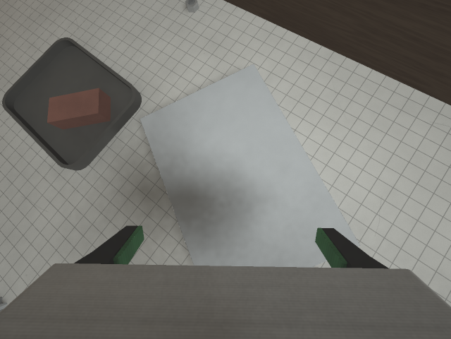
After going 4cm forward, am I still short of the box @ (241, 177)? Format: JSON
=> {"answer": true}
After going 7cm forward, am I still short of the block @ (79, 109)? Format: JSON
=> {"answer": true}
After going 30cm forward, am I still short of the nut? Format: JSON
=> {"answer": false}
